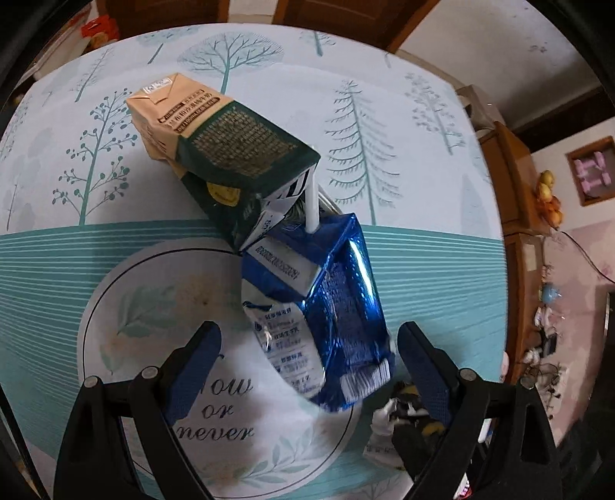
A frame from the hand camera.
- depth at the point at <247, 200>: 9 cm
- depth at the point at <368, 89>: 18 cm
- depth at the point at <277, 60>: 16 cm
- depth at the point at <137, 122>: 9 cm
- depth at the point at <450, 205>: 19 cm
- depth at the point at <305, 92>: 16 cm
